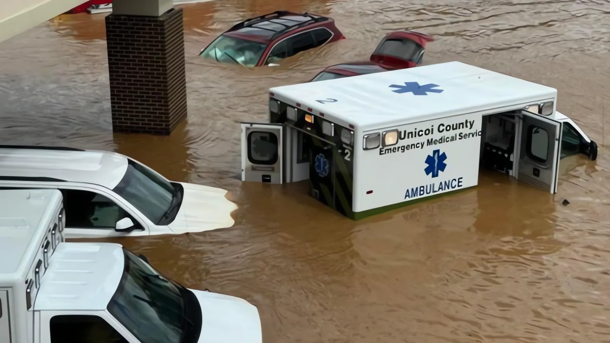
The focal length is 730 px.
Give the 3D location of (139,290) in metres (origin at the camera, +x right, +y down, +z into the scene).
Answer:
(-1.42, 1.02, 6.30)

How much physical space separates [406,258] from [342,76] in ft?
25.5

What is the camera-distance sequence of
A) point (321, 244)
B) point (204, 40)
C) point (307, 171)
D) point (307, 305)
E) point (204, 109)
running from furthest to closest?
point (204, 40)
point (204, 109)
point (307, 171)
point (321, 244)
point (307, 305)

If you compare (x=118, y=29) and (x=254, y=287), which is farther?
(x=118, y=29)

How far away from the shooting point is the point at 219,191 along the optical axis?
12.9 m

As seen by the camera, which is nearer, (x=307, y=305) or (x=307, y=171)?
(x=307, y=305)

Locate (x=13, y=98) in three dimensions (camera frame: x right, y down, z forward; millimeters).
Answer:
(-7664, -1919, 19328)

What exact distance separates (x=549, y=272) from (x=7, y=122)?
12822 mm

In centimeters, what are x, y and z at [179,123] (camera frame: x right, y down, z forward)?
(-294, -113, 1720)

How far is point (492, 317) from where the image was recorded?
9.12 metres

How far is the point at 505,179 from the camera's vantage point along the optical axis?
13742 mm

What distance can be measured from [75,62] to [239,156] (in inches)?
411

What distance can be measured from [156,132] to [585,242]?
9467 millimetres

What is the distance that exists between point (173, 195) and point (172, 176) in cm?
272

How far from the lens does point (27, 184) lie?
29.9 ft

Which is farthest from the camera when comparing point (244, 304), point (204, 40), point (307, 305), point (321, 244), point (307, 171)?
point (204, 40)

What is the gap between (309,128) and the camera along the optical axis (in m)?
12.3

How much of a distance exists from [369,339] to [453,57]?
17454 mm

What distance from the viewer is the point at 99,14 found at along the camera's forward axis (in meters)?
30.1

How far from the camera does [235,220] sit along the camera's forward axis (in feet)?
39.0

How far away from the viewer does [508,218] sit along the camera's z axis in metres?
12.1

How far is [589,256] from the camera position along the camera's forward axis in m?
10.9
